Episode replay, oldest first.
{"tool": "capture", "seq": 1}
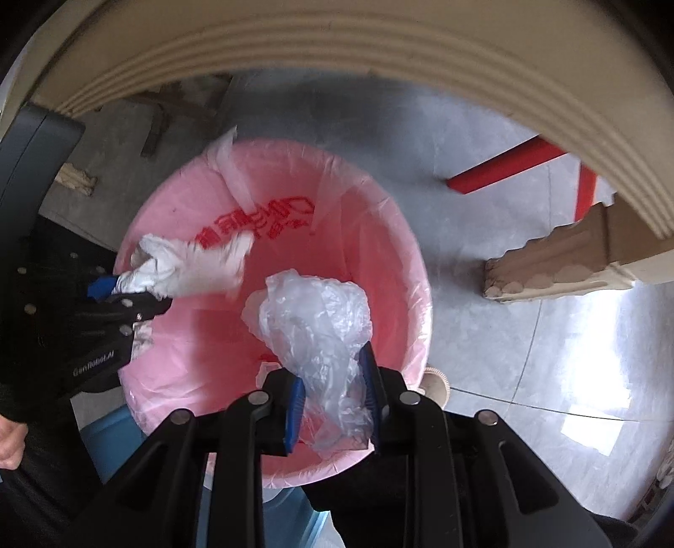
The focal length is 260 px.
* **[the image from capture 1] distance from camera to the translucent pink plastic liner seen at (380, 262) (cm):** 18.6
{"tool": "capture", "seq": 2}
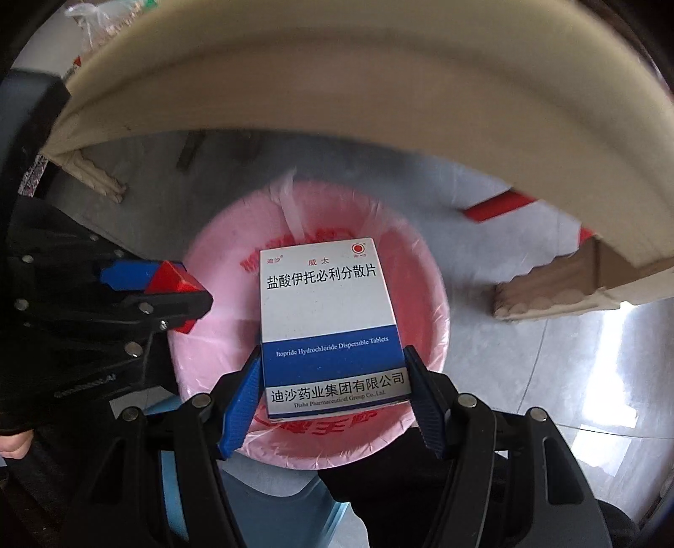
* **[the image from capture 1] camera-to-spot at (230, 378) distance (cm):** 27.1
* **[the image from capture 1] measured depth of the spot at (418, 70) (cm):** 6.9
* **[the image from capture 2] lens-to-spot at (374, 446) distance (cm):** 17.2
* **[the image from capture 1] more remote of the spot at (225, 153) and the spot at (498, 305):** spot at (498, 305)
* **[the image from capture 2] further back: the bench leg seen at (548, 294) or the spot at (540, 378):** spot at (540, 378)
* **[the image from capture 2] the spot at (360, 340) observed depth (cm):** 10.7
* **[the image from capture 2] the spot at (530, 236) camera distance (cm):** 44.3
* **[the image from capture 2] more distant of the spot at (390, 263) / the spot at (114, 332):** spot at (390, 263)
